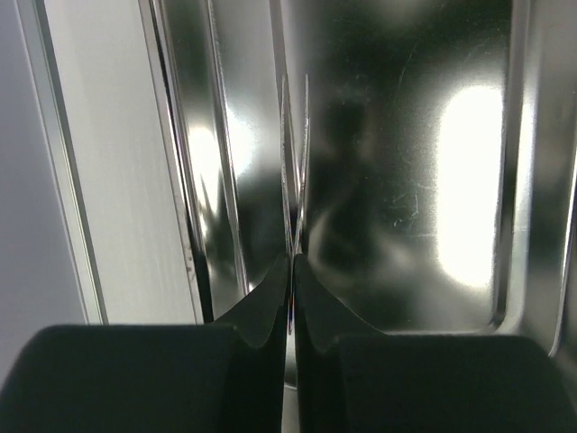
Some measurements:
Query: Distance between point x=540, y=66 and point x=526, y=152 please
(Unit: cm) Tell me briefly.
Result: 3.3 centimeters or so.
Query: If I drew a straight line from point x=559, y=299 to point x=241, y=193, how long would it be? (Unit: cm) Answer in a sentence.
Result: It's about 14.9 centimeters.
Query: Depth to point x=241, y=193, please. (Unit: cm) Answer in a sentence.
Result: That's 15.9 centimeters.
Query: How far is point x=540, y=66 from where the picture was taken? (Unit: cm) Answer in a sentence.
Result: The camera is 13.1 centimeters from point x=540, y=66.
Query: How far does point x=426, y=244 sit from point x=93, y=111? (Unit: cm) Tell me briefly.
Result: About 16.1 centimeters, straight-line.
